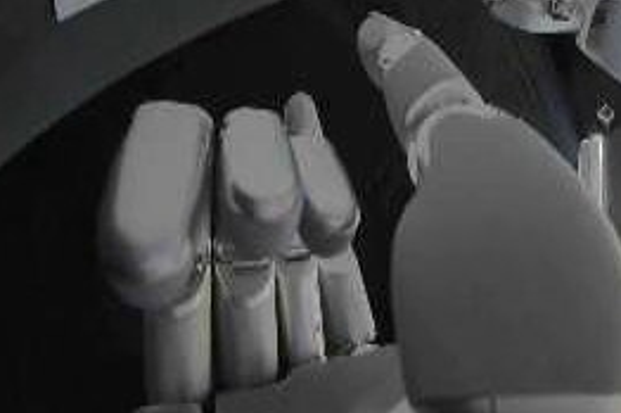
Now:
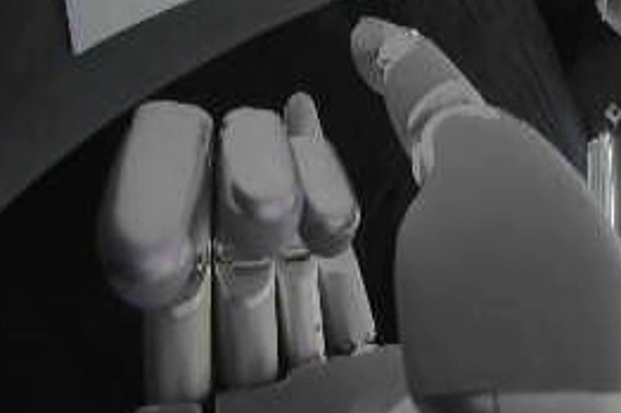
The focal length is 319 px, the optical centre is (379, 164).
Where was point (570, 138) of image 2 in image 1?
[566, 139]
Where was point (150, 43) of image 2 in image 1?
[136, 14]
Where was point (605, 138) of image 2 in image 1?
[596, 139]
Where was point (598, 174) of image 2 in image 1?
[589, 175]
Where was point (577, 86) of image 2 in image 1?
[570, 85]
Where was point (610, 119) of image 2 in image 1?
[601, 120]
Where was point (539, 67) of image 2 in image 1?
[532, 65]
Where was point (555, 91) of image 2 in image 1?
[548, 89]
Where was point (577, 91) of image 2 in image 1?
[570, 90]
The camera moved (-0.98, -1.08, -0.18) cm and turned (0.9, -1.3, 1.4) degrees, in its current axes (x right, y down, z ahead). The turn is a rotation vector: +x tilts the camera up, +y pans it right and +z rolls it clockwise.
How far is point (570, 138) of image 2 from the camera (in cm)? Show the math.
In image 1: (566, 139)
Lens distortion: too large to triangulate
Depth ≈ 222.3 cm
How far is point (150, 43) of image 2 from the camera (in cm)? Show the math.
In image 1: (136, 14)
Lens distortion: too large to triangulate
Depth ≈ 20.1 cm
